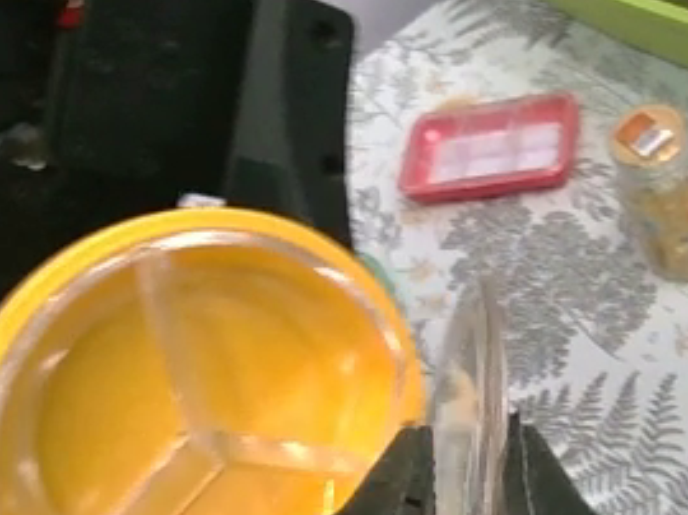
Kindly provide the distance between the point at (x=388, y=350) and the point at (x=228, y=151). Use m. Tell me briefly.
The Euclidean distance from the point at (x=388, y=350) to the point at (x=228, y=151) measures 0.090 metres.
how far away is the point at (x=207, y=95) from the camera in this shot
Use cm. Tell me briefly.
Along the camera's viewing axis, the point at (x=207, y=95) is 23.2 centimetres out.
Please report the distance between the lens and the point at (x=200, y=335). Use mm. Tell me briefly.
Seen from the camera, the point at (x=200, y=335) lies at a depth of 155 millimetres.
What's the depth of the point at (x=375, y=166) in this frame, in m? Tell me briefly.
The distance from the camera to the point at (x=375, y=166) is 0.696 metres.
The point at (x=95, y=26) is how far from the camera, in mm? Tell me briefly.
Relative to the camera, the point at (x=95, y=26) sits at a depth of 215 millimetres.
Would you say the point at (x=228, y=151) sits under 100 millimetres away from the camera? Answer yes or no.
no
